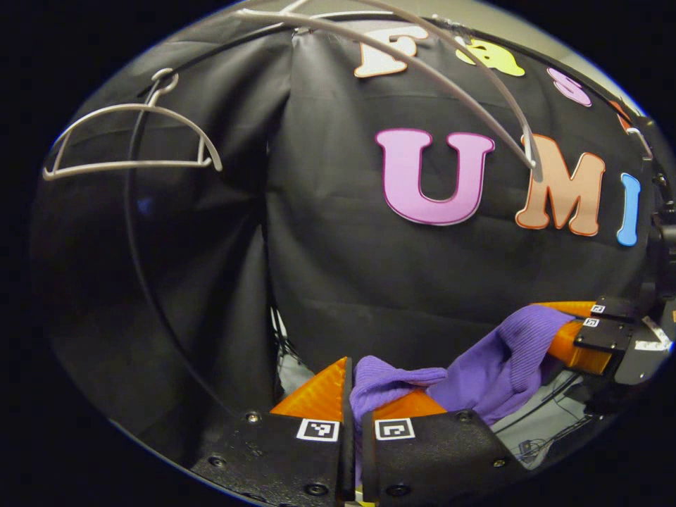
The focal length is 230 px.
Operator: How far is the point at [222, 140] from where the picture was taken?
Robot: 41.9 cm or so.
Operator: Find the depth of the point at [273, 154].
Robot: Maybe 61.8 cm.
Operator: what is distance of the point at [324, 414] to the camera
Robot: Depth: 7.4 cm.
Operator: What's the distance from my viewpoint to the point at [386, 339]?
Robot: 58.9 cm or so.
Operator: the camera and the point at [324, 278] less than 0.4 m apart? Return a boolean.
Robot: False
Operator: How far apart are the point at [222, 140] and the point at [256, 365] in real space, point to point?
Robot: Roughly 69.7 cm.
